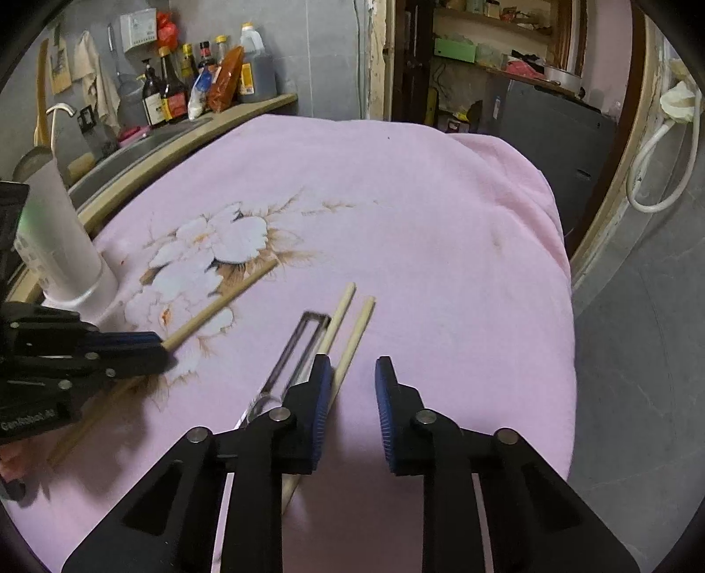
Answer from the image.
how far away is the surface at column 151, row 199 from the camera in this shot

256 mm

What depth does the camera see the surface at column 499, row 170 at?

234 mm

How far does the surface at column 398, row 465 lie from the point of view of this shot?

66 mm

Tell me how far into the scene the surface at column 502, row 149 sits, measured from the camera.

247 mm

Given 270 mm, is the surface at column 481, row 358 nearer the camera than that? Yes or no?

yes

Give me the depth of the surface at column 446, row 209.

207 mm

